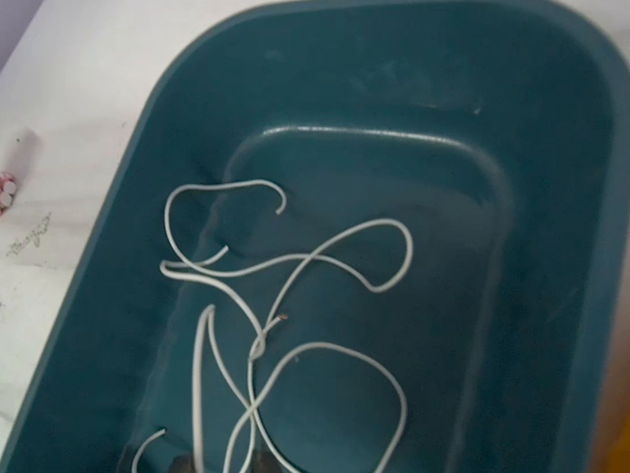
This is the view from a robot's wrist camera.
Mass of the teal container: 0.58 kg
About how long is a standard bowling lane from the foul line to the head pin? It is 60 feet, or about 18.3 metres, from the foul line to the head pin.
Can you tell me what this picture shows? A dark teal plastic tub holds loosely tangled white cord, seen from above on a pale surface.
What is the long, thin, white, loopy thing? A white cord or wire
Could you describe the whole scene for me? A dark teal tub with rounded corners fills most of the view, resting on a whitish surface with some faint markings. Inside it, thin white cord lies in loose loops and crossings. A small piece of something red and white shows at the left edge, and there is a patch of yellow-orange at the lower right.
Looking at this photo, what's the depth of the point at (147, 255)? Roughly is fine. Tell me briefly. About 0.17 metres from the camera.
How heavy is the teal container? The teal container has a mass of 0.58 kg.
